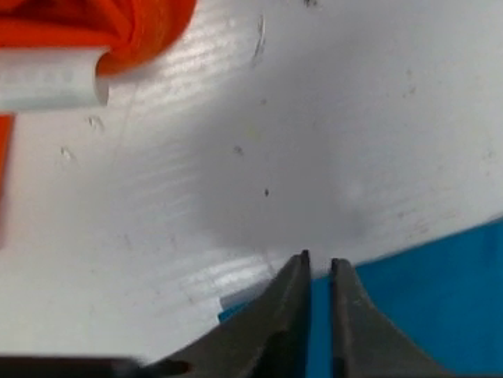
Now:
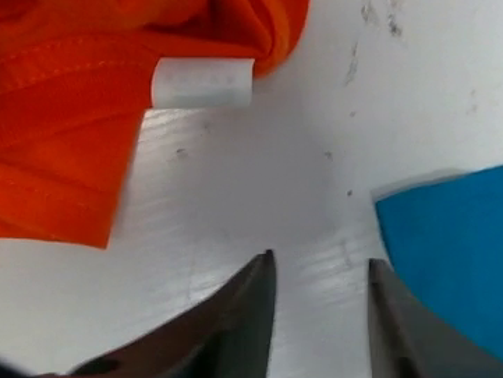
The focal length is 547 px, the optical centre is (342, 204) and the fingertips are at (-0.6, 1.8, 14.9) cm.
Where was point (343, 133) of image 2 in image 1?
[254, 124]
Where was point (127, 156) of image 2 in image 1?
[1, 158]
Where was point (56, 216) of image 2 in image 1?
out of view
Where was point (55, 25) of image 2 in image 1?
out of view
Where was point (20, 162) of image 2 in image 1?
out of view
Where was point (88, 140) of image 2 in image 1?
out of view
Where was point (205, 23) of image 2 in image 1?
[58, 0]
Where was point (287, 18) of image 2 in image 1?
out of view
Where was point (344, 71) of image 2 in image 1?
[250, 51]
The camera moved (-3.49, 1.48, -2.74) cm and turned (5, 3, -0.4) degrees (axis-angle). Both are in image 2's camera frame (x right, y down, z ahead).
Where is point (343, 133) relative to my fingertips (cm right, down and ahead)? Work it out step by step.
In image 1: (254, 124)
Lens distortion: small
Without the rotation = (254, 124) rotated by (-5, -3, 0.4) degrees = (226, 171)
Shift in x = 226 − 343 = -117 px
Pixels from centre = 226 − 342 = -116 px
Depth = (focal length × move right − pixels from centre × move ahead) / shift = (547 × (-3.49) − (-116) × (-2.74)) / (-117) = (-1909.03 − 317.84) / (-117) = -2226.87 / (-117) = 19.0 cm
Right of the camera = (x − centre x) × depth / focal length = (343 − 342) × 19.0 / 547 = 0.0 cm
Down from the camera = (y − centre y) × depth / focal length = (133 − 204) × 19.0 / 547 = -2.5 cm
Offset = (right, down, depth) − fingertips = (0.0, -2.5, 19.0) − (-0.6, 1.8, 14.9) = (0.6, -4.3, 4.1) cm
Would the fingertips close on that exact spot? no
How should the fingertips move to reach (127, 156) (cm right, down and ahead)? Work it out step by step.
In image 1: (1, 158)
Lens distortion: small
Without the rotation = (1, 158) rotated by (-5, -3, 0.4) degrees = (-39, 203)
Shift in x = -39 − 127 = -166 px
Pixels from centre = -39 − 342 = -381 px
Depth = (focal length × move right − pixels from centre × move ahead) / shift = (547 × (-3.49) − (-381) × (-2.74)) / (-166) = (-1909.03 − 1043.94) / (-166) = -2952.97 / (-166) = 17.8 cm
Right of the camera = (x − centre x) × depth / focal length = (127 − 342) × 17.8 / 547 = -7.0 cm
Down from the camera = (y − centre y) × depth / focal length = (156 − 204) × 17.8 / 547 = -1.6 cm
Offset = (right, down, depth) − fingertips = (-7.0, -1.6, 17.8) − (-0.6, 1.8, 14.9) = (-6.4, -3.4, 2.9) cm
Would the fingertips close on that exact spot? no
